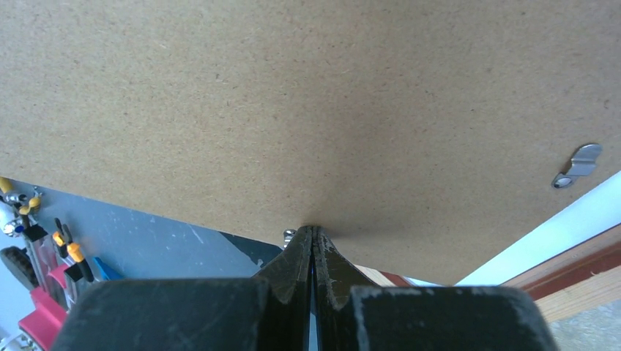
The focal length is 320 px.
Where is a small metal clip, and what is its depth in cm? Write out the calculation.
Position in the image: (583, 166)
Edge pixels: (562, 188), (598, 144)
Size in pixels = sqrt((598 - 562)**2 + (188 - 144)**2) = 57 px
Actual size ~ 1.9 cm
Distance = focal length * actual size / size in pixels = 320 * 1.9 / 57 = 10.7 cm
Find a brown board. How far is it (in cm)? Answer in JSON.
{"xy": [384, 121], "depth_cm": 10.3}
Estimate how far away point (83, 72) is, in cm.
10.2
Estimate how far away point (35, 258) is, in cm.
61.0
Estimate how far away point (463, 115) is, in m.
0.10
